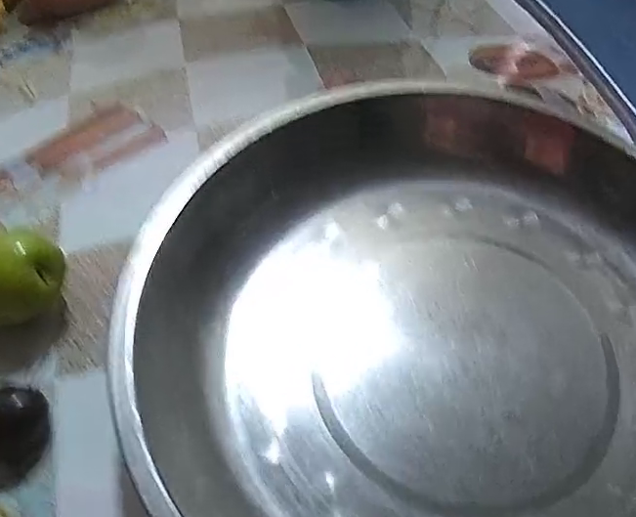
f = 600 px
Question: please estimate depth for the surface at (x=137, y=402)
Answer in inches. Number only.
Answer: 6.4

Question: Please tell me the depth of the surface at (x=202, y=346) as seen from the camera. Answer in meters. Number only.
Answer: 0.204

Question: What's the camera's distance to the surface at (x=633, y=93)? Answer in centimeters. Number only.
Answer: 32.1

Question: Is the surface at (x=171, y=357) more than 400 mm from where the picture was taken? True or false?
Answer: false

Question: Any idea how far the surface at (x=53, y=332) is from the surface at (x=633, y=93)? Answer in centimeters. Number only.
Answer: 33.9

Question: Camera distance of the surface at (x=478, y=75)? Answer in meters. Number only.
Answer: 0.317

